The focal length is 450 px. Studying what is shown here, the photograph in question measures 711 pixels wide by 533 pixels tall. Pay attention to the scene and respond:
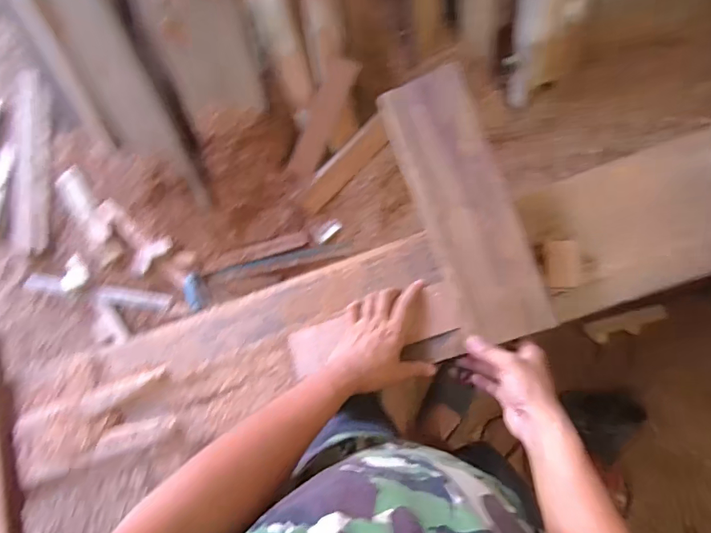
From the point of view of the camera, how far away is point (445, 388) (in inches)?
50.24

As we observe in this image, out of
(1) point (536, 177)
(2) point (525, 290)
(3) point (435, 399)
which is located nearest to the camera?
(2) point (525, 290)

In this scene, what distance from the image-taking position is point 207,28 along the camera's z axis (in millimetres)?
1018

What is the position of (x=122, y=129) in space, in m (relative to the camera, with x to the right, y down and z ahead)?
(-0.610, -0.358, 1.170)

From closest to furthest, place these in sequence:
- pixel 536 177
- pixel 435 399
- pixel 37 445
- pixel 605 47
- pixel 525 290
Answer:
pixel 525 290 → pixel 37 445 → pixel 605 47 → pixel 536 177 → pixel 435 399

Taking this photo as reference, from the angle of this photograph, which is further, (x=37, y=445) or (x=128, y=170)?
(x=128, y=170)

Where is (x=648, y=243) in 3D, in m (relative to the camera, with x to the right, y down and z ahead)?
(0.443, -0.035, 0.672)

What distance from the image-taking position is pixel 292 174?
1251 mm

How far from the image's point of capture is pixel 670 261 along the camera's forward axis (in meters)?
0.659

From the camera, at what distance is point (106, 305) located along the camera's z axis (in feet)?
4.585

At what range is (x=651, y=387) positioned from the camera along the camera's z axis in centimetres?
121.8

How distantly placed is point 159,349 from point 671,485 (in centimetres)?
129.8

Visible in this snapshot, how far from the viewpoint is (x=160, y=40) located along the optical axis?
39.57 inches

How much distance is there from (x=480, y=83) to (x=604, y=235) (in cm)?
58.3

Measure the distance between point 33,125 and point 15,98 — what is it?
15.0 cm

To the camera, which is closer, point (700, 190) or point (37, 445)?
point (700, 190)

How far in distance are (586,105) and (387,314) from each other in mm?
813

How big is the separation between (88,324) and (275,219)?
2.335ft

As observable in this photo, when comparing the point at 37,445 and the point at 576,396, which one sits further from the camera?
the point at 576,396

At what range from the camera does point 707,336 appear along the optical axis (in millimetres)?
1168

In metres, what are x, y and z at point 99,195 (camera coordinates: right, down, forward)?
(-0.801, -0.223, 1.408)

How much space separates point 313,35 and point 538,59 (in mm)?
531

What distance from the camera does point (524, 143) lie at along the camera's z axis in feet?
3.736
